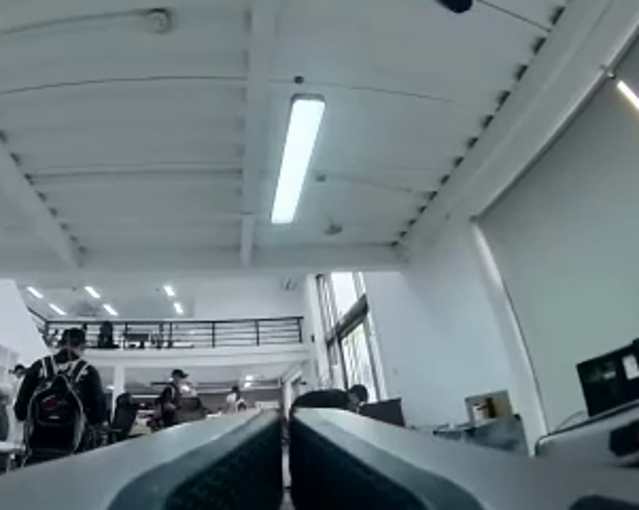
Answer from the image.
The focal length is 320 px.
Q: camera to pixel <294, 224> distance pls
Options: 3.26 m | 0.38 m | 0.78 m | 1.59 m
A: 3.26 m
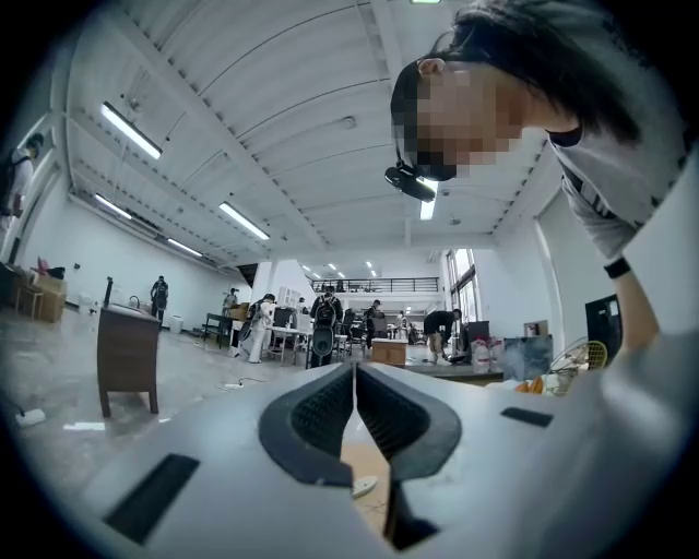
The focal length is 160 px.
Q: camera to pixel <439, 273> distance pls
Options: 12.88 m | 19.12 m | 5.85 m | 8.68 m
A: 5.85 m
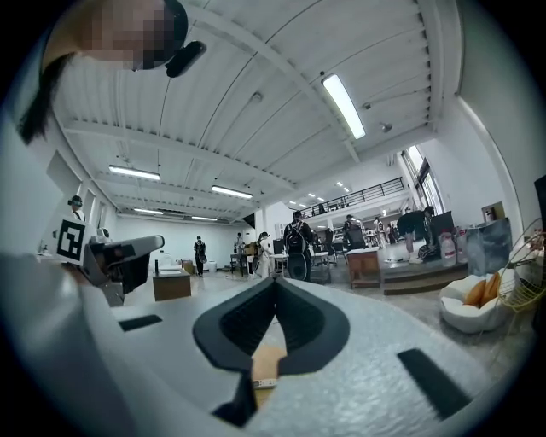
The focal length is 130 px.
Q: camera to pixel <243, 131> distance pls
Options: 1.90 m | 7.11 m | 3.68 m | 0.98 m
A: 1.90 m
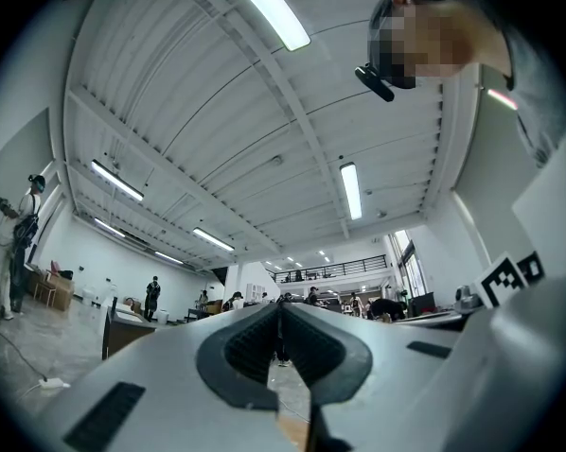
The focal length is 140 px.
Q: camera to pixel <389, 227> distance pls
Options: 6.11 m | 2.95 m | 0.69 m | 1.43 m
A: 2.95 m
